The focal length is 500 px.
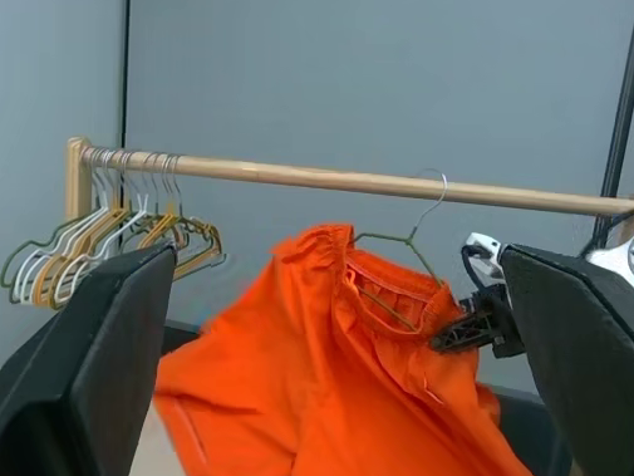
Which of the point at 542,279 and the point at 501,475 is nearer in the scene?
the point at 542,279

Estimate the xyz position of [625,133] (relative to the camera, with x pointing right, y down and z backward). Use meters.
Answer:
(0.729, -0.247, -1.207)

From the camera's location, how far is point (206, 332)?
1.974ft

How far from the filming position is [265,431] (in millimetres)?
524

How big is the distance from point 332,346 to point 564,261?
0.463m

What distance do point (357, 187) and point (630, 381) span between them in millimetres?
551

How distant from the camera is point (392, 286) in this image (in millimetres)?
521

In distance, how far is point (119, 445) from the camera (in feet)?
0.245

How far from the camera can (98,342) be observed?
6.7 centimetres

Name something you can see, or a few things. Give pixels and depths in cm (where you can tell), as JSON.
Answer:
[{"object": "hanger", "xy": [408, 240]}, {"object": "wooden rail", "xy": [392, 183], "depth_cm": 58.6}]

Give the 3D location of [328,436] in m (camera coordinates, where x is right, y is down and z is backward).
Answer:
(0.011, 0.203, -0.509)

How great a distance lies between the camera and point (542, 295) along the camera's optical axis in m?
0.094

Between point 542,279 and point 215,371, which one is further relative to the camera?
point 215,371

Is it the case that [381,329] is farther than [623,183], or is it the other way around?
[623,183]

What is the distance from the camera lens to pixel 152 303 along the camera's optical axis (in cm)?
8.9

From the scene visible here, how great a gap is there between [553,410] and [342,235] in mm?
429

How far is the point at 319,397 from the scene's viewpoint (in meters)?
0.524
